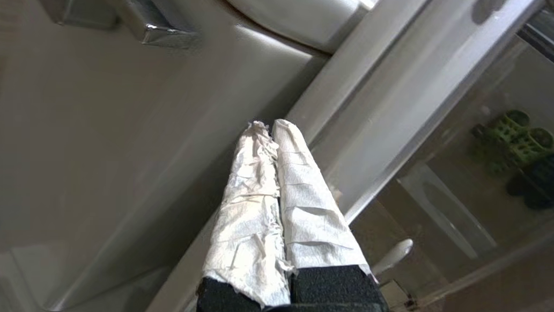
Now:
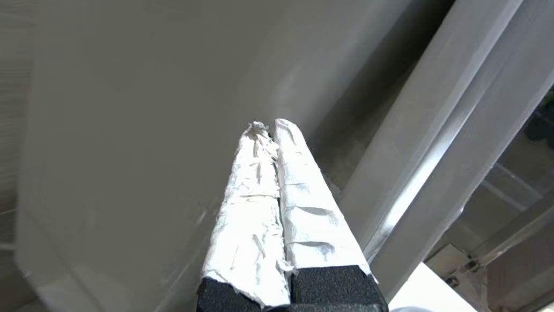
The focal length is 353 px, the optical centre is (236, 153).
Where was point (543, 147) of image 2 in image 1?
[518, 203]
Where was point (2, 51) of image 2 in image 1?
out of view
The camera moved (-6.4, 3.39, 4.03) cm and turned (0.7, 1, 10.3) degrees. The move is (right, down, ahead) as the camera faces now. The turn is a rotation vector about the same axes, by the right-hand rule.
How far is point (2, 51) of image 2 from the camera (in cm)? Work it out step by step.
In image 1: out of view, so can't triangulate
Estimated depth ≈ 31.0 cm
